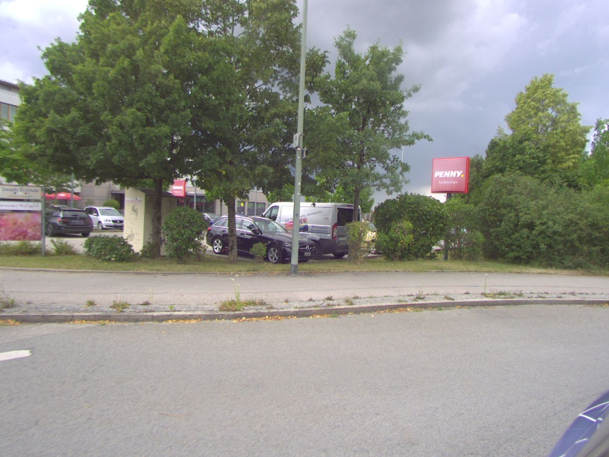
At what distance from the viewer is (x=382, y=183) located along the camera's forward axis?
12.3m

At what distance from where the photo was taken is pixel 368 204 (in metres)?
55.4

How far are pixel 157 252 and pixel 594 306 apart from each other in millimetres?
10332

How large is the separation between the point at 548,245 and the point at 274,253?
8.32m

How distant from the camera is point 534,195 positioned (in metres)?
13.8

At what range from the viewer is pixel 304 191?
1077 cm

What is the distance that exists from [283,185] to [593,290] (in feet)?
26.6

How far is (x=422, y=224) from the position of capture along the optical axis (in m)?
13.1

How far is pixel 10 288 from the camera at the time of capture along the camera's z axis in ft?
19.9

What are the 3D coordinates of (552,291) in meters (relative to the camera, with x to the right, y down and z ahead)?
(5.21, 1.28, 8.34)

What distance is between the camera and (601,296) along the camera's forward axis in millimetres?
8146

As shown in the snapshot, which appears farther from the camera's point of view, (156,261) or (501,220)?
(501,220)

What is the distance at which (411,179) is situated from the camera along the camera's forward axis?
518 inches

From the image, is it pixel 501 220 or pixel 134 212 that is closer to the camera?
pixel 134 212

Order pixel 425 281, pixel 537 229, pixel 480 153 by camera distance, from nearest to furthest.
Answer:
pixel 425 281 < pixel 537 229 < pixel 480 153

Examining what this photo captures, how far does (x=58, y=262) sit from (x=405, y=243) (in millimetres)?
9227

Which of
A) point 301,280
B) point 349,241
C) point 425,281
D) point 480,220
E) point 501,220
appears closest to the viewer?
point 301,280

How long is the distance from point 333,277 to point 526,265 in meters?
7.10

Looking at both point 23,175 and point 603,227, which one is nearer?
point 603,227

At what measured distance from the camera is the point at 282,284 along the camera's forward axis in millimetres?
7409

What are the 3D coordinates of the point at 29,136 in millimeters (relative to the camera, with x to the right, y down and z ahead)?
(-6448, -2063, 8613)

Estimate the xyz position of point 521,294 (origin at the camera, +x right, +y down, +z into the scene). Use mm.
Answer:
(4302, 1263, 7856)

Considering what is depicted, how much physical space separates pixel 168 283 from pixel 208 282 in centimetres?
74
